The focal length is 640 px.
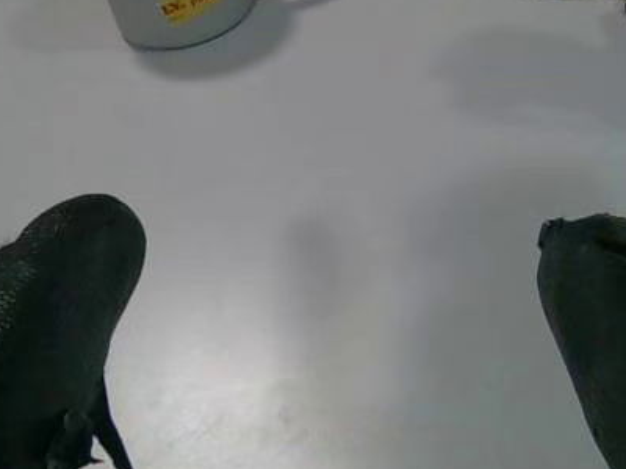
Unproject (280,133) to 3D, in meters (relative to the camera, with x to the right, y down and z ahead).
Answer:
(-0.013, -0.042, 0.260)

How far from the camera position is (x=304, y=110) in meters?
0.268

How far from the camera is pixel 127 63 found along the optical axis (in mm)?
305

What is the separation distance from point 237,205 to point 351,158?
4.8 cm

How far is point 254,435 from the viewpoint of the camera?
0.180 meters

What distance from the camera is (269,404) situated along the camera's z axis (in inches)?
7.29

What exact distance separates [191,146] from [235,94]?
0.036 m

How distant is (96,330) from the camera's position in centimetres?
8.3

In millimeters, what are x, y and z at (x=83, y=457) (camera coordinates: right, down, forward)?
(-29, 28, 80)

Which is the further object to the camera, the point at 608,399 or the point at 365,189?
the point at 365,189

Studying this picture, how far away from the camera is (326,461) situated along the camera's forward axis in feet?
0.569

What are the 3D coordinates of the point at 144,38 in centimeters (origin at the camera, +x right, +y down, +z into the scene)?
(-8.3, -9.7, 30.4)

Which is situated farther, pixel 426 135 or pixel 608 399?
pixel 426 135

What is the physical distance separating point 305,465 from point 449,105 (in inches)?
6.03

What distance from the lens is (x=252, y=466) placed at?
0.174 m

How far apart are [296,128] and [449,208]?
74mm

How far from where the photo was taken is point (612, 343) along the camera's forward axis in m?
0.082

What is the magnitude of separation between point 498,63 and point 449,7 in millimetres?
51

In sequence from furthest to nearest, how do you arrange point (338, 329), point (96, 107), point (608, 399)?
point (96, 107) → point (338, 329) → point (608, 399)

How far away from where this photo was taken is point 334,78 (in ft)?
0.917

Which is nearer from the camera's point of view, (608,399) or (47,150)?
(608,399)

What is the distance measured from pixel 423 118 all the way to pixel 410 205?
4.8 centimetres

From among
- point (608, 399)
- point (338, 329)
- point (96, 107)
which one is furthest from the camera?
point (96, 107)
